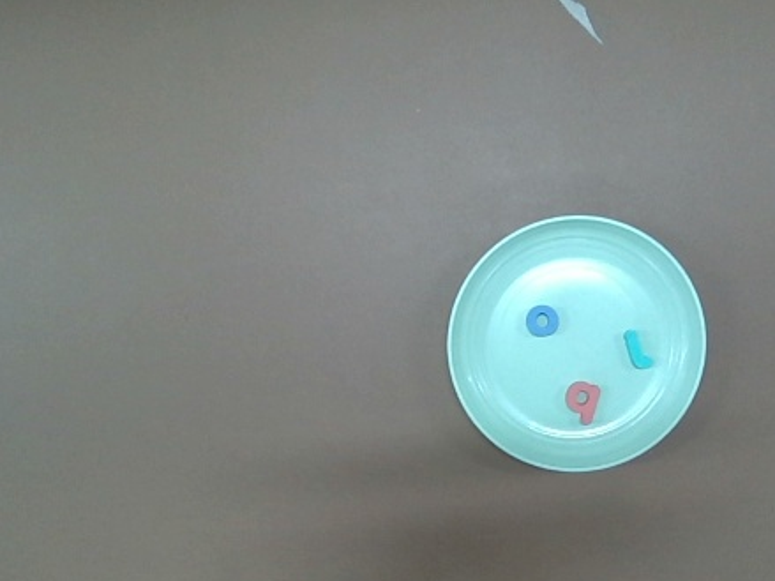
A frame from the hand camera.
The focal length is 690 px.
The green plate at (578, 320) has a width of 198 mm.
